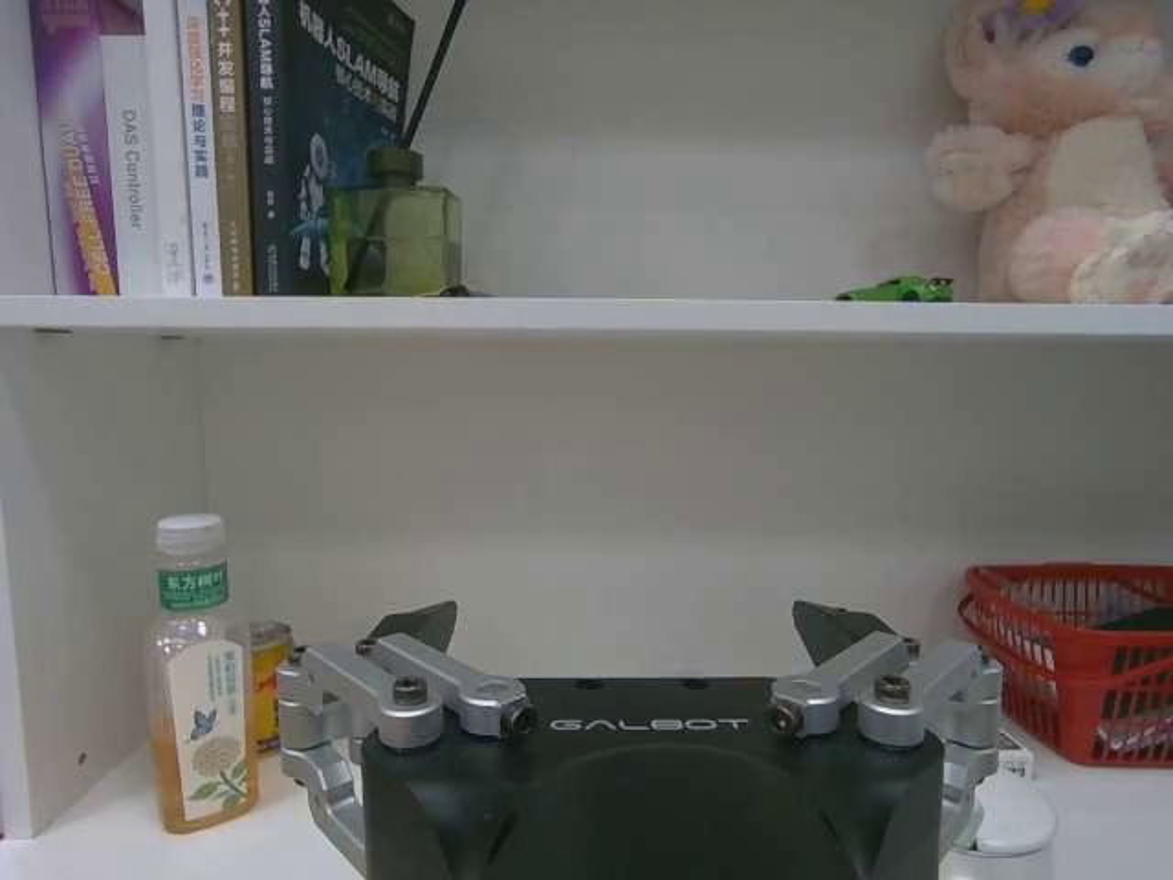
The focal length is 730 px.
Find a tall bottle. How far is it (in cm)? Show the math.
Location: (197, 640)
Opposite edges: (189, 515), (208, 826)
Size in the image = sqrt((208 - 189)**2 + (826 - 515)**2) = 312 px
Physical size ~ 20.8 cm
Distance = focal length * physical size / size in the image = 730 * 20.8 / 312 = 48.7 cm
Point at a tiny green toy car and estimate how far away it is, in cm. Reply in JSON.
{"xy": [909, 288], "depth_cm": 49.9}
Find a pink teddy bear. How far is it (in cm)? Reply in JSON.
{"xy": [1065, 81], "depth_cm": 55.6}
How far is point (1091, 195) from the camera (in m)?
0.539
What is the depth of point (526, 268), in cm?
66.1
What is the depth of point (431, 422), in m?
0.676
